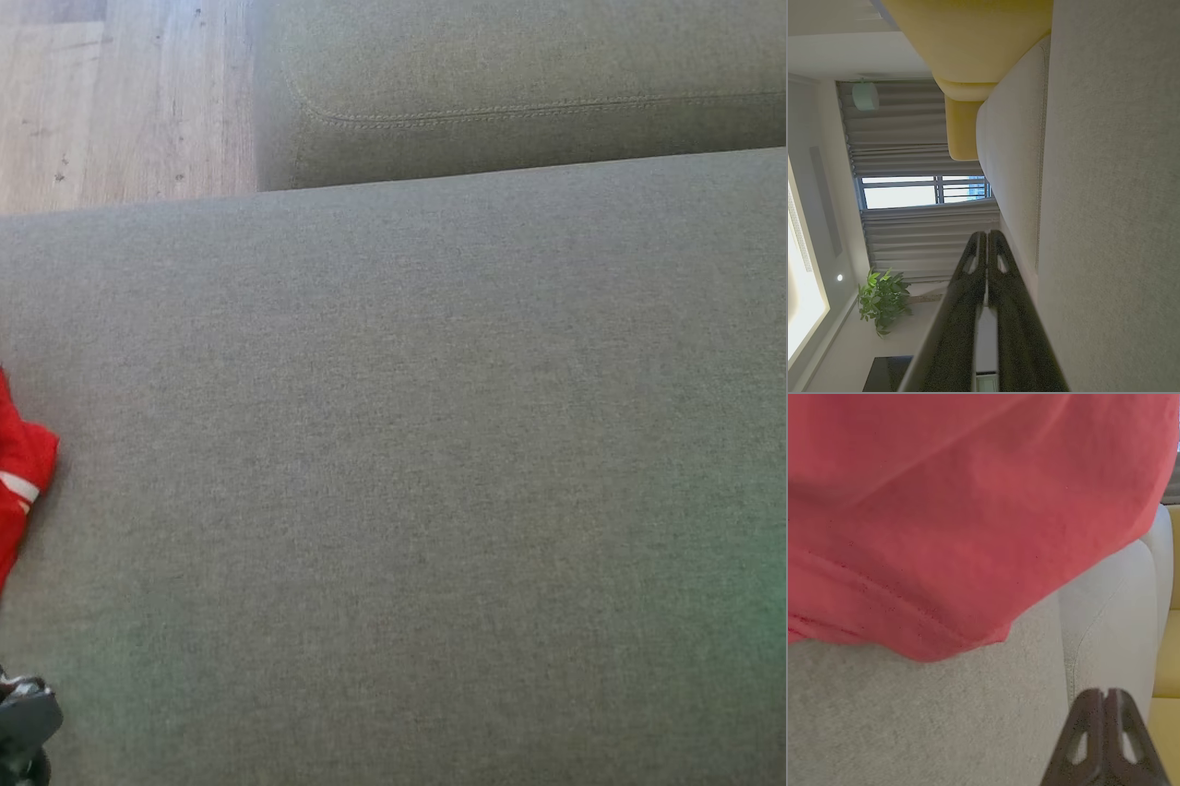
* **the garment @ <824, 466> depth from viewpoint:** 101mm
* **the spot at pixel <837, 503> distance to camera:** 123mm
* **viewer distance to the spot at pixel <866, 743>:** 160mm
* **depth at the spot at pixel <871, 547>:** 141mm
